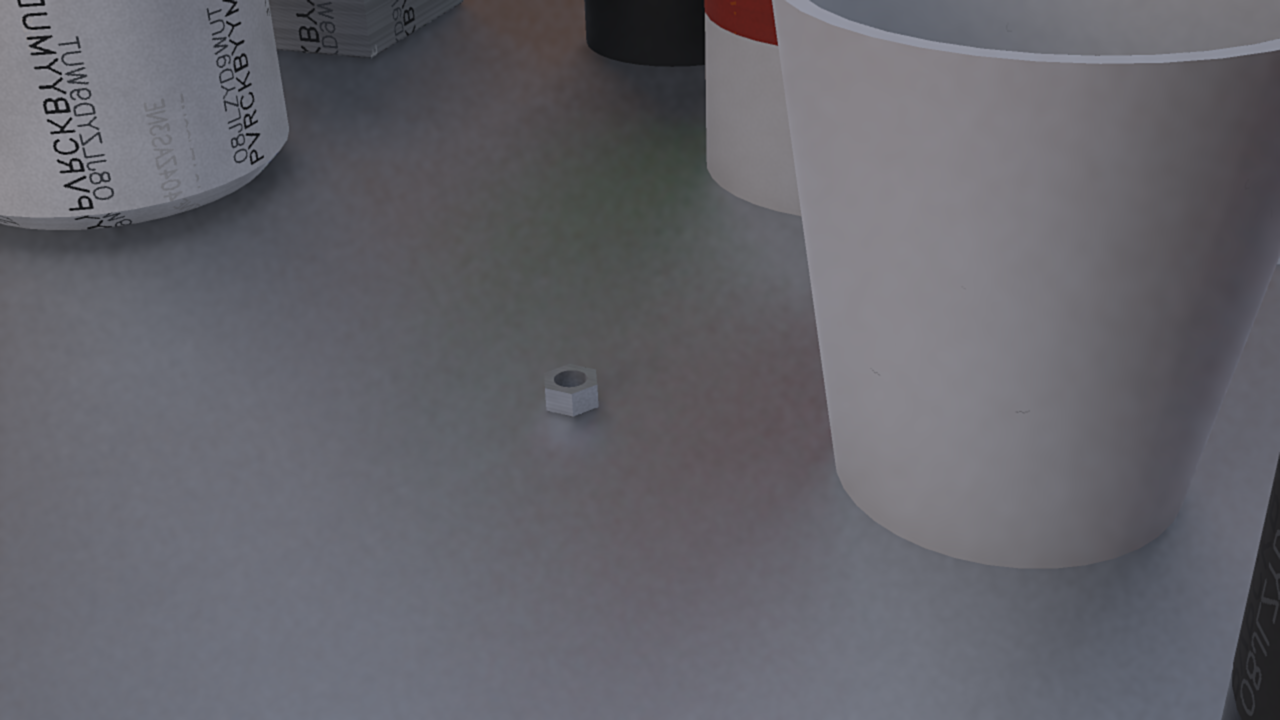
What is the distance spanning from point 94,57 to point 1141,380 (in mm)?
237

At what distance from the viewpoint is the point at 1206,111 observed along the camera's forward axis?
0.17 m

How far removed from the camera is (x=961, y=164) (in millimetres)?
184

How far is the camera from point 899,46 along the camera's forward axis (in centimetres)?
18.0

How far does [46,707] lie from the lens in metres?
0.20

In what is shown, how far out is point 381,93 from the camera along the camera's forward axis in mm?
426

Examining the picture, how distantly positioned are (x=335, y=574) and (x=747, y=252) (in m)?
0.13

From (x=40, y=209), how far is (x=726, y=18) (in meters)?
0.17

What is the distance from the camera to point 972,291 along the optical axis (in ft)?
0.64

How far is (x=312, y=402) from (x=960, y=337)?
0.13m

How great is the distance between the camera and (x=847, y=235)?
20.5 cm

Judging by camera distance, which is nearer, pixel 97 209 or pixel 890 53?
pixel 890 53

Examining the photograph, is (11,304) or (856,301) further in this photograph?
(11,304)

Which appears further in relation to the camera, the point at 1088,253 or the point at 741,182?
the point at 741,182

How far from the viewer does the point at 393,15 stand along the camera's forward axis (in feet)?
1.52

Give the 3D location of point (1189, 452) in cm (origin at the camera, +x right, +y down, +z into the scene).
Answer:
(8.3, 1.4, 21.8)

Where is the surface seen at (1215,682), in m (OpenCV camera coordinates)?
(0.079, 0.044, 0.200)
